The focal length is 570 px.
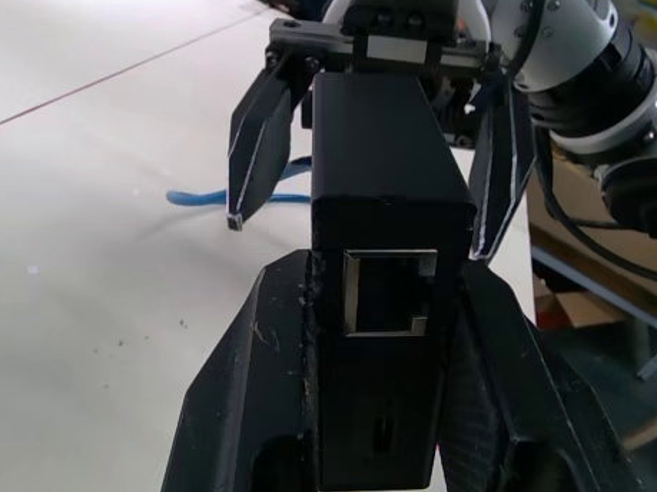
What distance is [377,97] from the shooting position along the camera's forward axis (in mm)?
108

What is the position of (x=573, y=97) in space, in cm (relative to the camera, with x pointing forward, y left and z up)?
(27.0, -11.6, 7.1)

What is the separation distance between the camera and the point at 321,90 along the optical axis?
110 millimetres

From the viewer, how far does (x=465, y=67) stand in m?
0.16

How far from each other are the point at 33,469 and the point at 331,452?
15.1 centimetres

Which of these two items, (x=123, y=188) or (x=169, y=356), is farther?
(x=123, y=188)

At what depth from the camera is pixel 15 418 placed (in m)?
0.20

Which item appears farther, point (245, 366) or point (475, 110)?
point (475, 110)

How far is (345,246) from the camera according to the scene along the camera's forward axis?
76mm

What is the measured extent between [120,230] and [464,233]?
0.25 meters

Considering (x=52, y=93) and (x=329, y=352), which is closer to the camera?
(x=329, y=352)

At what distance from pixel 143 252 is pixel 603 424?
0.26 meters

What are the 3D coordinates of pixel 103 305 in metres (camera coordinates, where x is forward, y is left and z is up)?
(0.256, 0.102, -0.027)

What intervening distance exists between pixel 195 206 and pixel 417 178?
0.27m

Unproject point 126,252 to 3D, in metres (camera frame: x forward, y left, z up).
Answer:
(0.287, 0.102, -0.003)

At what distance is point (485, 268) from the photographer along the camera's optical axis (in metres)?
0.09

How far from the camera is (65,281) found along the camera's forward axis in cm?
25.7

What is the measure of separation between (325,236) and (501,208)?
85 millimetres

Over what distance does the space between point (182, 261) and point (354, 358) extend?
230 mm

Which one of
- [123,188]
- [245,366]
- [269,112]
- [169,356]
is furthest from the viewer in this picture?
[123,188]

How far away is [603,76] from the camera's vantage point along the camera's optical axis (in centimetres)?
26.3

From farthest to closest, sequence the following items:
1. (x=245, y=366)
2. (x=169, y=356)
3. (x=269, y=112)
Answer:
(x=169, y=356) → (x=269, y=112) → (x=245, y=366)

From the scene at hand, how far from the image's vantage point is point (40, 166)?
0.31m
